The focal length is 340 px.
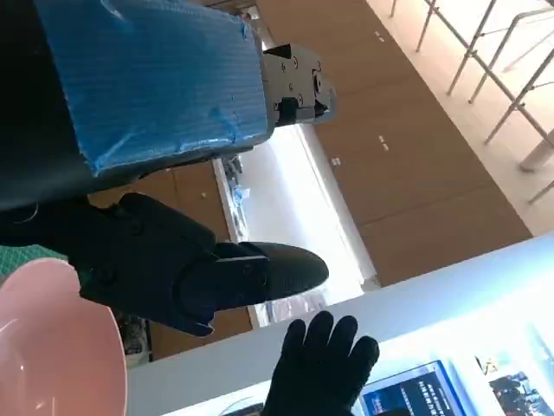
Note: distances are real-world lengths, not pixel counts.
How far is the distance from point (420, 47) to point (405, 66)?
626 millimetres

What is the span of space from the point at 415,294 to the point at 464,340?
23.2cm

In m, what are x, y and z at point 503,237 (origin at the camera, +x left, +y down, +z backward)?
(-1.115, 0.132, -1.649)

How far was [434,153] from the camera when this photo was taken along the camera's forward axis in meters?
1.887

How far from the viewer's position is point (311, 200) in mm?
2011

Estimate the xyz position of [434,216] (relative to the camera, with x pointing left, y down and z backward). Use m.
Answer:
(-0.812, 0.031, -1.735)

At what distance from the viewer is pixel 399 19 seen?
2.761m

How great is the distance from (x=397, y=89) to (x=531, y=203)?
1061mm

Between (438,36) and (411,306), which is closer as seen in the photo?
(411,306)

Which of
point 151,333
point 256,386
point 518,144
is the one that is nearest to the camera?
point 256,386

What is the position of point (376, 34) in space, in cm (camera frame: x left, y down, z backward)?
(-69.5, -120.8, -231.6)

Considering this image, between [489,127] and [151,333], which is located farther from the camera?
[489,127]

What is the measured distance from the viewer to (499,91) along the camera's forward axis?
235.7cm

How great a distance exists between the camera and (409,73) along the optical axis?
2147 mm

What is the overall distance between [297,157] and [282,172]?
13.5cm

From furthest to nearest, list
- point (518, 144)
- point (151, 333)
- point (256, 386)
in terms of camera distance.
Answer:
point (518, 144) → point (151, 333) → point (256, 386)

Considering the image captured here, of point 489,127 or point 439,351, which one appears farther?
point 489,127

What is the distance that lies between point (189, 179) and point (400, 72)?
4.883 feet

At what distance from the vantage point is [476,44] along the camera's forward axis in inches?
95.17

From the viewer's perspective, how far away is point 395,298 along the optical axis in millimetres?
1006

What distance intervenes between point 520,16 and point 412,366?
2331 mm

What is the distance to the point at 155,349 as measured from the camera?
1.554 m

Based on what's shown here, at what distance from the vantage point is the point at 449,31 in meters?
2.616
